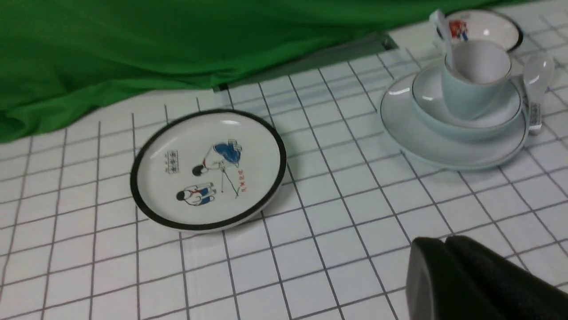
How far does the plain white spoon at x=539, y=66 lie from the point of view of this shot?
Answer:
I'd estimate 578 mm.
Calculate the distance from the plate at x=210, y=166 to the plain white spoon at x=539, y=66.
Answer:
I'd say 487 mm.
Tell me the width of the plate at x=210, y=166 in the real world.
Answer:
Around 188 mm across.
